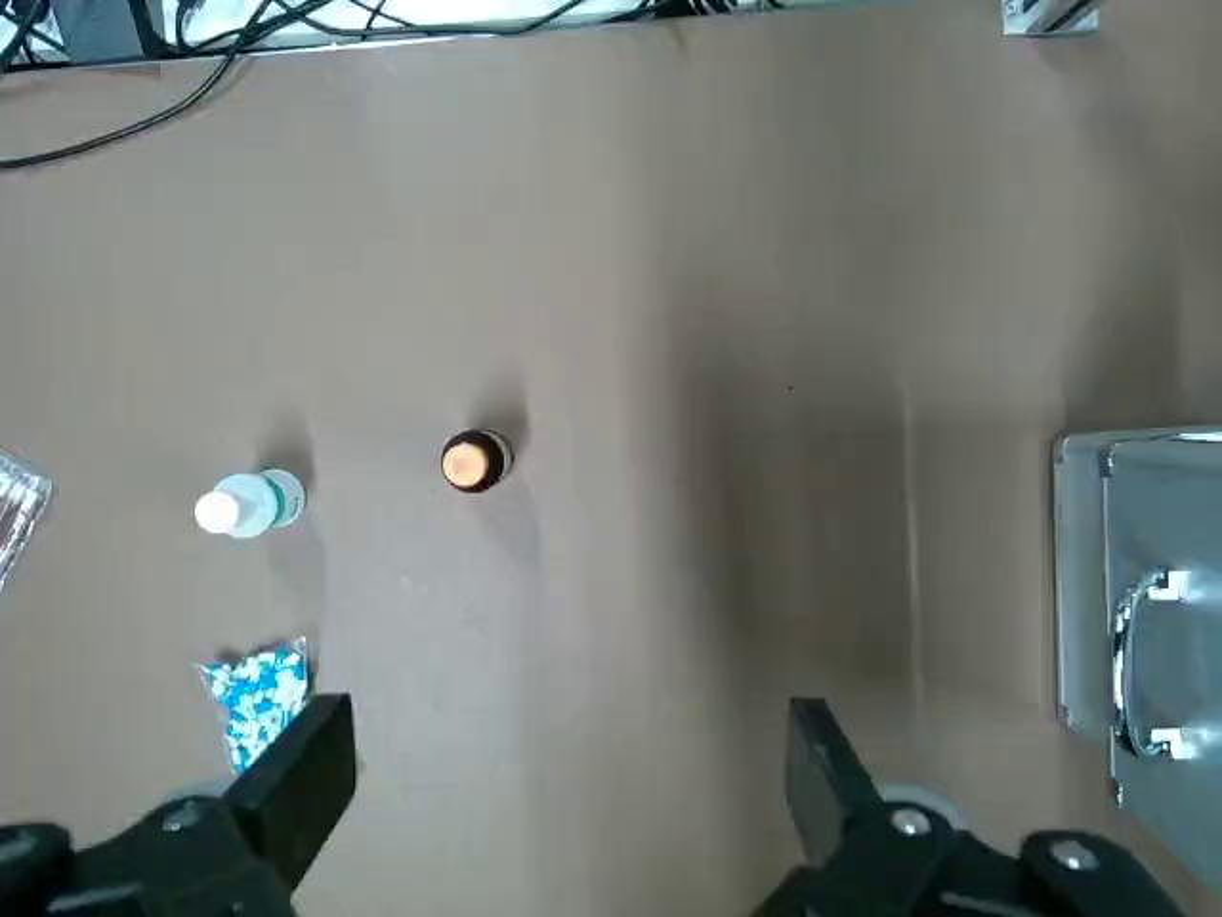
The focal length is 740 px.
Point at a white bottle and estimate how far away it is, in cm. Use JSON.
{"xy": [249, 505], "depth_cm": 51.6}
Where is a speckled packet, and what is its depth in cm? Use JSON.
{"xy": [260, 688], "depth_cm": 59.2}
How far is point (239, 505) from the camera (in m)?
0.505
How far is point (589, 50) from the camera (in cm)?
58.5
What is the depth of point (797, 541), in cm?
61.1
